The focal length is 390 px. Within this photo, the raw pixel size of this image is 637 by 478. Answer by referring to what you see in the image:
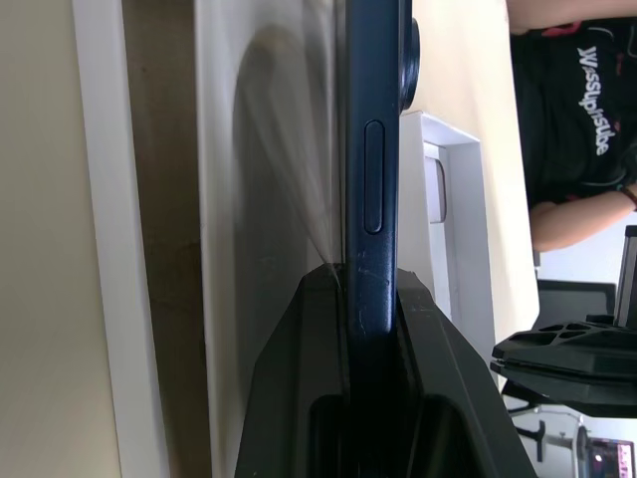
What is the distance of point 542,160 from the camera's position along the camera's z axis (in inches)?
33.06

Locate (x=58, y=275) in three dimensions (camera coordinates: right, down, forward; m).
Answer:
(-0.056, 0.007, 0.084)

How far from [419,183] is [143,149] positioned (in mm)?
126

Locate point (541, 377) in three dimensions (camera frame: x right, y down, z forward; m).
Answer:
(0.082, 0.050, 0.142)

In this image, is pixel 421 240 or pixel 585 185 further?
pixel 585 185

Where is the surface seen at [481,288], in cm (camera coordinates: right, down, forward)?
(10.8, 3.1, 25.9)

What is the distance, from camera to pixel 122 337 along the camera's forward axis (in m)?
0.090

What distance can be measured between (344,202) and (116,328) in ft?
0.202

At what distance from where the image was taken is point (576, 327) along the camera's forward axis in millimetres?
166

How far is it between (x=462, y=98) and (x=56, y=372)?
0.308 m

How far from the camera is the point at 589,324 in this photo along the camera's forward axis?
0.550 feet

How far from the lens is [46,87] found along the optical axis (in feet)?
0.274

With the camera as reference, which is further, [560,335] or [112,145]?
[560,335]

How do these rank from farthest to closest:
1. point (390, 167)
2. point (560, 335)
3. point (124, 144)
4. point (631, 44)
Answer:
point (631, 44) → point (560, 335) → point (124, 144) → point (390, 167)

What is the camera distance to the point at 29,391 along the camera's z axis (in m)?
0.079

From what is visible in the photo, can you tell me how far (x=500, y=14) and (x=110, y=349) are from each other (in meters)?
0.504

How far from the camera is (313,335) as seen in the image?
6.7 cm

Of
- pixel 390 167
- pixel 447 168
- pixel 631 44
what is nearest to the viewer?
pixel 390 167

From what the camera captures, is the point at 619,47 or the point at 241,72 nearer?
the point at 241,72

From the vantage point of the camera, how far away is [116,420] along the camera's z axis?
91 mm

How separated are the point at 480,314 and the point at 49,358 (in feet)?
0.798

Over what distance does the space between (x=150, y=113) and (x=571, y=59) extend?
93.3 centimetres

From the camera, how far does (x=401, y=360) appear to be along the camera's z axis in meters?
0.064
